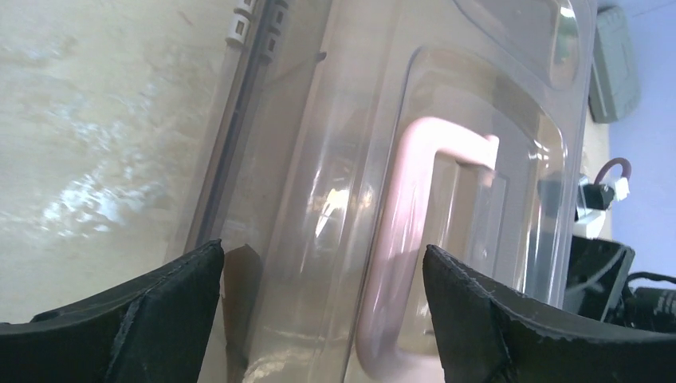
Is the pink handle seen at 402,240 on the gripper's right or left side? right
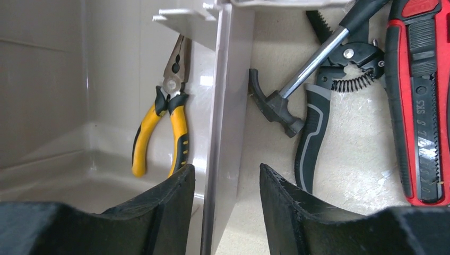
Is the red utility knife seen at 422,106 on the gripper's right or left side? right
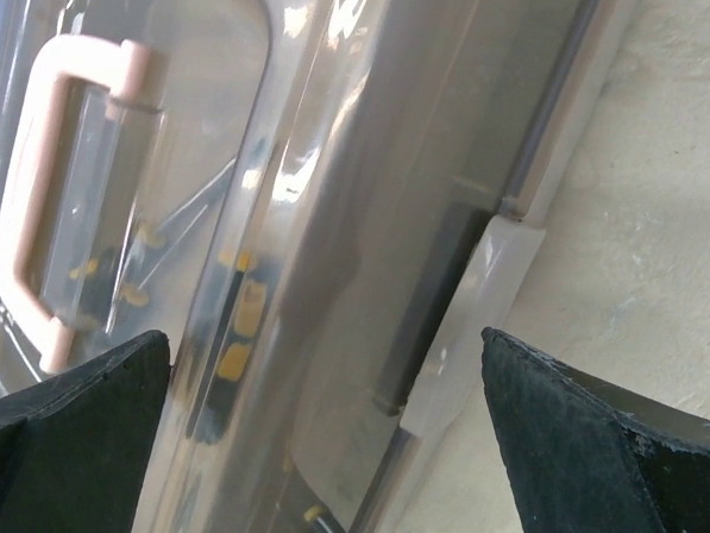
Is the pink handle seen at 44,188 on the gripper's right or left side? left
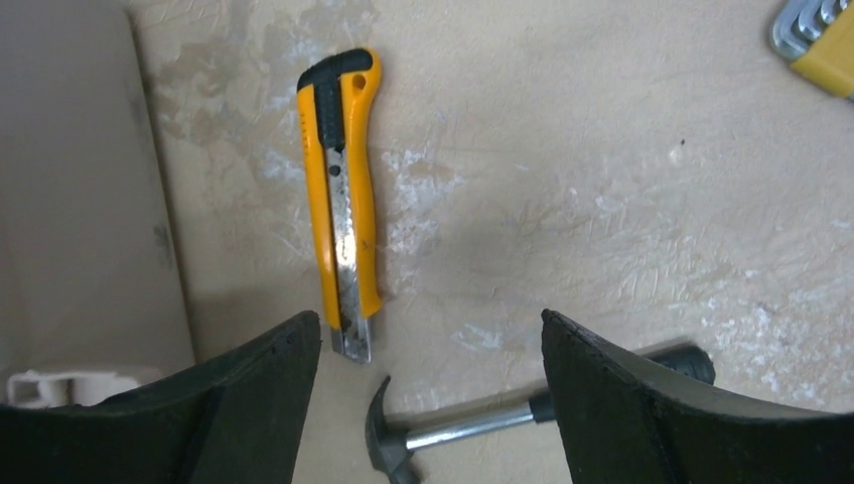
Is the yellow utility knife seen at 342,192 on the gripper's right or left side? left
